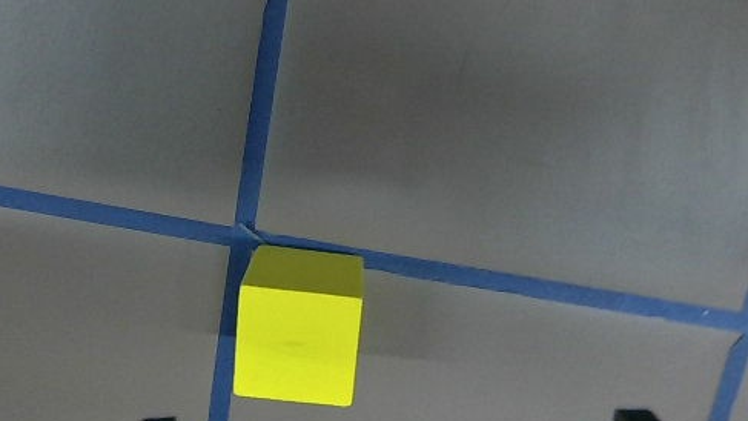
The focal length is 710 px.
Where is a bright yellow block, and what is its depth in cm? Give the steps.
Location: (295, 334)
Opposite edges: (290, 401), (306, 251)
Span in the image = √((306 − 290)² + (401 − 251)²) = 151 px
Actual span ≈ 6.4 cm
Distance = focal length × actual span ÷ span in the image = 710 × 6.4 ÷ 151 = 30.1 cm
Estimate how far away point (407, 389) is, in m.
0.335
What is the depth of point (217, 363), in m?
0.339
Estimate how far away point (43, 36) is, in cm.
30.6
